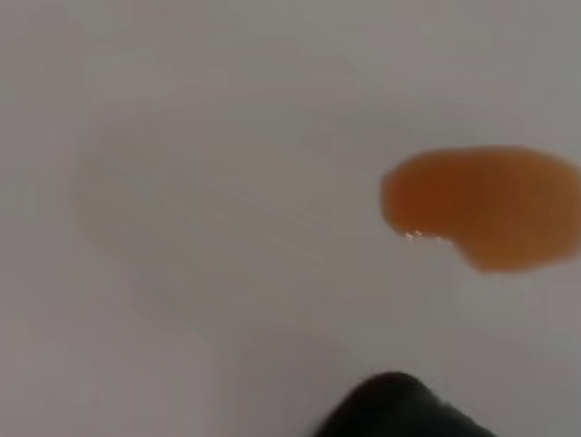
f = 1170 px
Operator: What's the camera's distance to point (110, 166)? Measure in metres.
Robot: 0.273 metres
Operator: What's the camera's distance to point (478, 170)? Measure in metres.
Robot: 0.285 metres
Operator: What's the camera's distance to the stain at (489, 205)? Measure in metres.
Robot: 0.279 metres
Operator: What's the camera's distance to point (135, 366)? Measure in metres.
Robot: 0.243 metres
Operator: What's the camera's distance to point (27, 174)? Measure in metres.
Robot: 0.269 metres
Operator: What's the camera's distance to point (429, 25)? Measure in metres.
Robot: 0.312 metres
